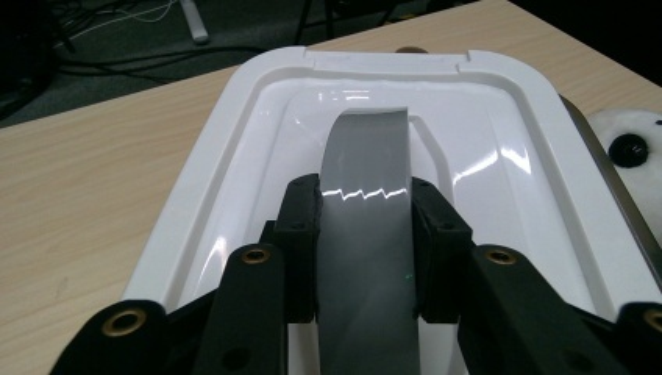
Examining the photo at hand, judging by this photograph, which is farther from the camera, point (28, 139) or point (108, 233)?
point (28, 139)

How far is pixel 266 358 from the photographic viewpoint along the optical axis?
4.7 cm

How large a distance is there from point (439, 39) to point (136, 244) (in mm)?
464

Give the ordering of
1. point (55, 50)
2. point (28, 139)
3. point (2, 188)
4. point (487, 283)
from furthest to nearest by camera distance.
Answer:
1. point (55, 50)
2. point (28, 139)
3. point (2, 188)
4. point (487, 283)

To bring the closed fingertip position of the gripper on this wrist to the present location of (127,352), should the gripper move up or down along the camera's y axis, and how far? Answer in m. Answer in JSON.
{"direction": "down", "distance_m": 0.018}

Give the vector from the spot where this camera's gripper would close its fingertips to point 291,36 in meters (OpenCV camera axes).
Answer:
(-0.201, -0.735, 1.515)

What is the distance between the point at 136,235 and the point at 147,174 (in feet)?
0.223

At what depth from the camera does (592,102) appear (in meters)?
0.413

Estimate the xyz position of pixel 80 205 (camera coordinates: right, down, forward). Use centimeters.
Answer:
(-22.8, 1.6, 30.6)

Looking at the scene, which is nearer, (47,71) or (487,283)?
(487,283)

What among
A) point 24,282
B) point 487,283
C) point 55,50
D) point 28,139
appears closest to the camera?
point 487,283

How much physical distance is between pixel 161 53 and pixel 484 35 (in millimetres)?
1478

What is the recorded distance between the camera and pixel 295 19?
1.727 m

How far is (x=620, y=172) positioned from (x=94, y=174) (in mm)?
439

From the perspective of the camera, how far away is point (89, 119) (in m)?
0.373

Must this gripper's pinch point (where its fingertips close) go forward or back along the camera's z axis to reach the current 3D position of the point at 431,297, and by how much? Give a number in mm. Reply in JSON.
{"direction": "back", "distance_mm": 34}

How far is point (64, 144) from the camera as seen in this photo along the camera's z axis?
1.149ft

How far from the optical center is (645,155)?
0.225 meters

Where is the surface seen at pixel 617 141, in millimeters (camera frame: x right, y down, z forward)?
(204, -33, 239)

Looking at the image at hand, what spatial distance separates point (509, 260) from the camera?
2.73 inches

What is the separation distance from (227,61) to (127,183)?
52.38 inches

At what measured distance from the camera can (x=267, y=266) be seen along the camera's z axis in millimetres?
67

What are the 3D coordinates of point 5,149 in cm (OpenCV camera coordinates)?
(-33.3, -3.9, 34.5)

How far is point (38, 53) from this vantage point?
1.316m

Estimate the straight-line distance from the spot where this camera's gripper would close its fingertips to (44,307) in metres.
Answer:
0.277

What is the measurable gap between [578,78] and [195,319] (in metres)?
0.541

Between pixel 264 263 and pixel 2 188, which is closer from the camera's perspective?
pixel 264 263
